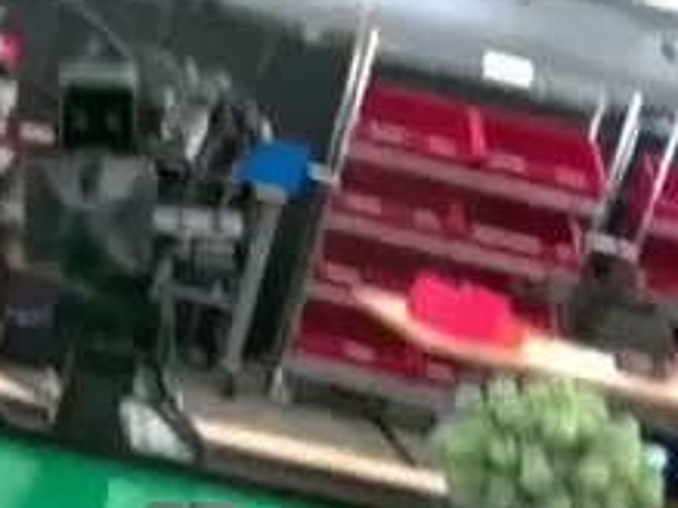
**Question:** Can you tell how far pixel (592, 41) is from the camera?
**Answer:** Depth: 4.53 m.

**Question:** Distance of pixel (633, 450) from camera < 0.4 m?
**Answer:** No.

**Question:** what depth is pixel (255, 475) at
**Answer:** The camera is 0.76 m from pixel (255, 475).

**Question:** Along the viewing direction, how far away is pixel (568, 156)?
**Answer:** Around 4.24 m.

**Question:** Find the distance between pixel (283, 425) and the camera.
**Answer:** The depth is 3.68 m.

**Question:** How far does pixel (465, 153) lie from the point of view of this shot?
**Answer:** Estimated at 4.16 m.

**Question:** In this picture, how far from the camera is pixel (326, 376)?
**Answer:** Around 4.09 m.

